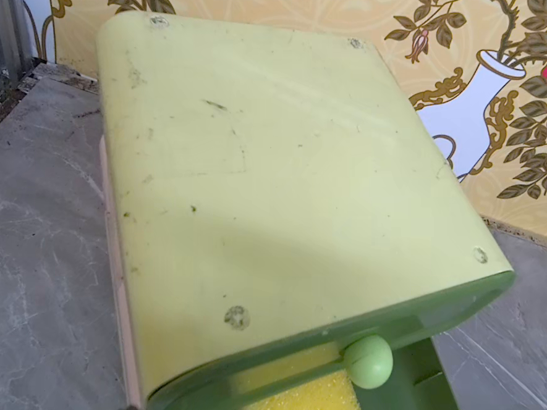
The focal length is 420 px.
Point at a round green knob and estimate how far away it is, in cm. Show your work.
Position in the image: (366, 357)
Edge pixels: (348, 373), (391, 351)
Span in pixels = √((391 - 348)² + (373 - 351)²) = 48 px
Physical span ≈ 2.4 cm
Depth = focal length · physical span / span in pixels = 420 · 2.4 / 48 = 21.0 cm
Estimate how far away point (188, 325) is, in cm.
15.1
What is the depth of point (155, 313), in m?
0.15
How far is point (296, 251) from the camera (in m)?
0.18
